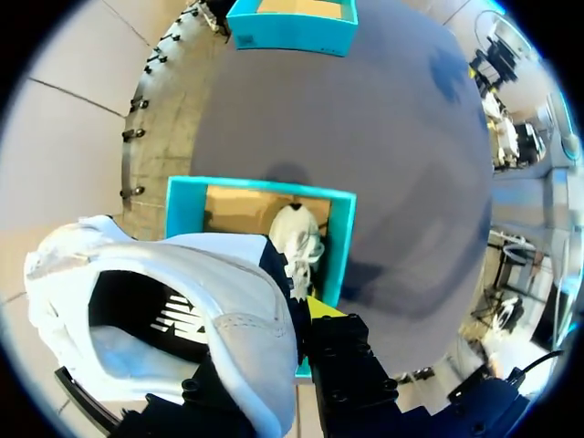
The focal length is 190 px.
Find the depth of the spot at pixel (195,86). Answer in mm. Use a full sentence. The camera is separated from the spot at pixel (195,86) by 1078 mm.
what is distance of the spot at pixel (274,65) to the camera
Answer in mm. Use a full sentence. The z-distance from the camera to the spot at pixel (274,65) is 374 mm.
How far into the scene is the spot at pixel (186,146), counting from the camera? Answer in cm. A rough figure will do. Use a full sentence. Along the camera's viewing axis, the spot at pixel (186,146) is 113 cm out.
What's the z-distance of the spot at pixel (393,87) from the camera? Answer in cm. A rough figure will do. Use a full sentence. The camera sees the spot at pixel (393,87) at a depth of 38 cm.
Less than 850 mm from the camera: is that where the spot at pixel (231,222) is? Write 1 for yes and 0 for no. 1
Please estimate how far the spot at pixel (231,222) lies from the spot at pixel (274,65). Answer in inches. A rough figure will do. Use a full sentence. Taking depth into account, the spot at pixel (231,222) and the spot at pixel (274,65) are 16 in apart.
